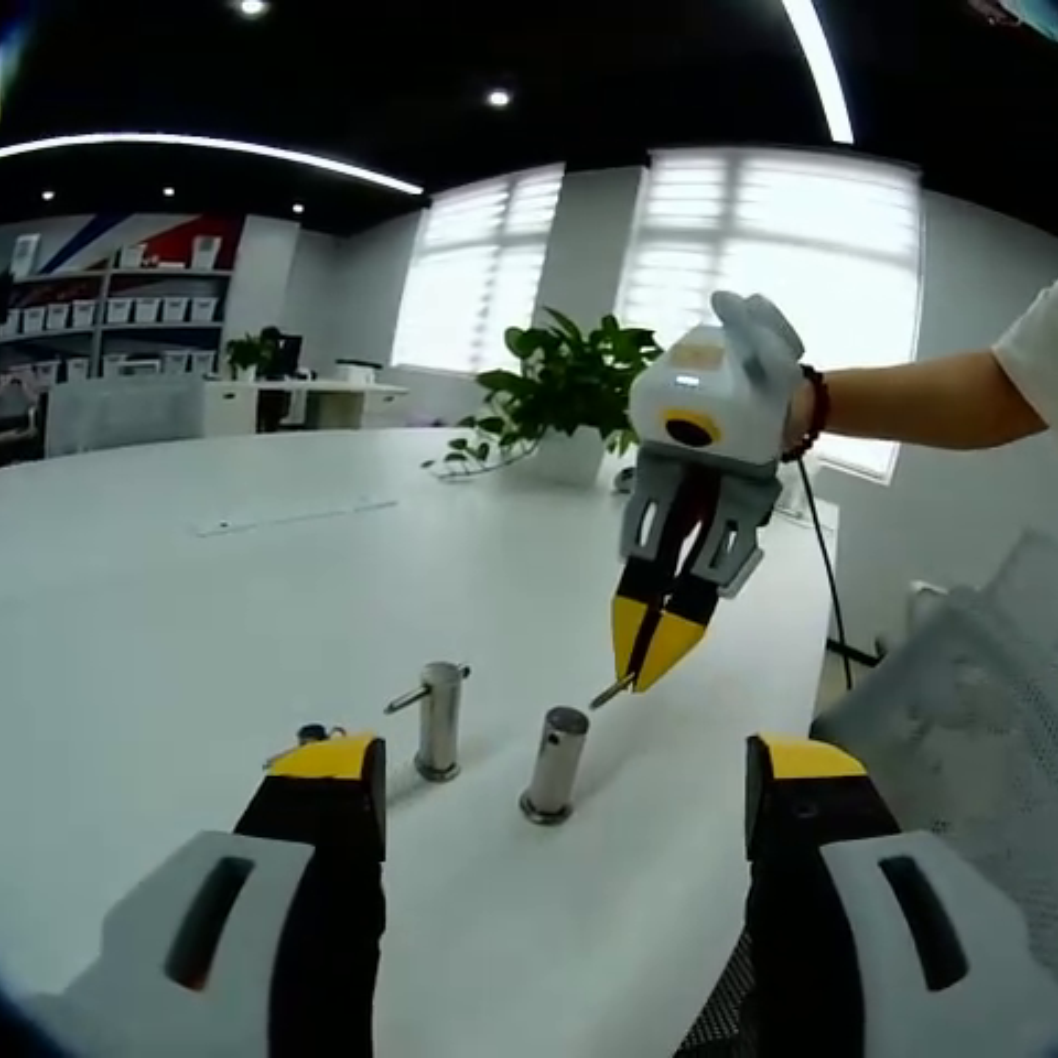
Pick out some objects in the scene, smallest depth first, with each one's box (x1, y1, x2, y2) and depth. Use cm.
silver metal cylinder: [520, 708, 589, 824]; 18.7 cm
silver metal cylinder: [414, 661, 465, 782]; 21.4 cm
dark red bracelet: [780, 364, 831, 463]; 24.3 cm
green potted plant: [425, 309, 661, 485]; 86.2 cm
white desk: [203, 379, 408, 436]; 227.7 cm
green potted plant: [225, 333, 273, 381]; 259.9 cm
white storage box: [190, 298, 218, 324]; 338.3 cm

